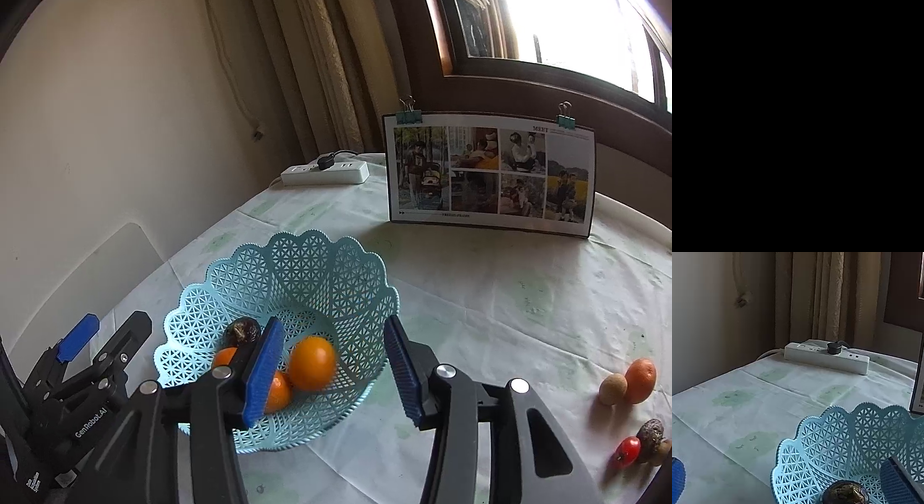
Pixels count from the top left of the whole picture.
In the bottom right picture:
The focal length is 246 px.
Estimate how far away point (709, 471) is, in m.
0.24
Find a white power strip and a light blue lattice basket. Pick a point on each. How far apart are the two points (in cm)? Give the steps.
White power strip: at (826, 357), depth ≈ 50.5 cm
Light blue lattice basket: at (862, 433), depth ≈ 26.3 cm
Gap in the image plane ≈ 11.8 cm
Depth gap = 50.5 - 26.3 = 24.2 cm
Distance = √(gap in the image plane² + depth gap²) = √(11.8² + 24.2²) = 26.9 cm
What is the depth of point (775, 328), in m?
0.86
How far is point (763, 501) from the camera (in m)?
0.21
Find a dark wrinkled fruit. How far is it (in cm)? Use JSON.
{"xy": [845, 499], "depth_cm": 18.7}
